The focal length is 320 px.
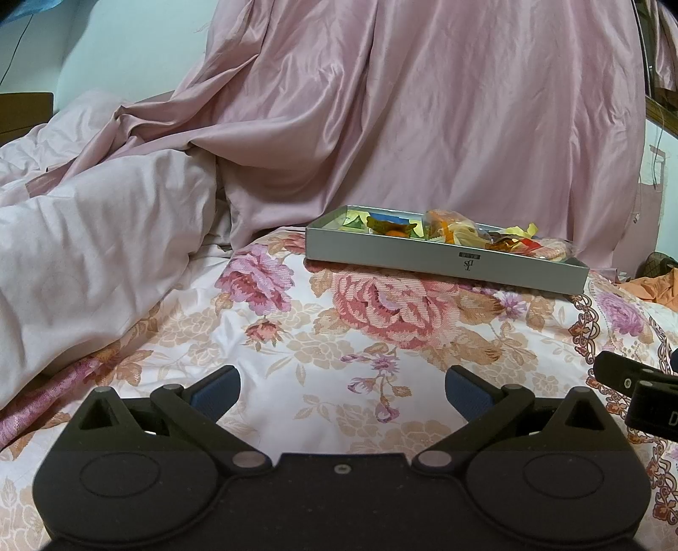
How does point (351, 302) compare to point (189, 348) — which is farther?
point (351, 302)

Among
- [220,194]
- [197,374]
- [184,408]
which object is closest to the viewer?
[184,408]

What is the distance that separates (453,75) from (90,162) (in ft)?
2.318

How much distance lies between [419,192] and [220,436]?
0.642 meters

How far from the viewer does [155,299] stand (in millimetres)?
308

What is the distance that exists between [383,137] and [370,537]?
69.2 cm

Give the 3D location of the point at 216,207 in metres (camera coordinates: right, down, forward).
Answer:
(-0.204, -0.137, 0.474)

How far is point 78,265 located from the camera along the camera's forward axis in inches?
8.02

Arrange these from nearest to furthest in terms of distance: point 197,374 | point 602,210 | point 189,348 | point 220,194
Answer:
1. point 197,374
2. point 189,348
3. point 220,194
4. point 602,210

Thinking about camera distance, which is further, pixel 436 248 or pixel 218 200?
pixel 218 200

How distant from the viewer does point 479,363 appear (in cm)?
30.7

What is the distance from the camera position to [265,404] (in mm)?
237

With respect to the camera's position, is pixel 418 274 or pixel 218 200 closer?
pixel 418 274

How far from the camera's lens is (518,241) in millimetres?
364

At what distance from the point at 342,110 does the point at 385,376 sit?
17.57 inches

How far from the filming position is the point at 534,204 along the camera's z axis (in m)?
0.621

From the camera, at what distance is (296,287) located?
38.3cm

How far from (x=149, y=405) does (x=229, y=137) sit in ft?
1.306

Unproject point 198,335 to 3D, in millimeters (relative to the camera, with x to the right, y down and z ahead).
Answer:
(-157, 48, 318)

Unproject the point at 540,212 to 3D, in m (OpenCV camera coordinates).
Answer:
(0.470, -0.189, 0.629)

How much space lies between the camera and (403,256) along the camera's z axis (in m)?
0.338

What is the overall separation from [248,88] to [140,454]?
0.621 m

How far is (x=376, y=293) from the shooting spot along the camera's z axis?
367 mm
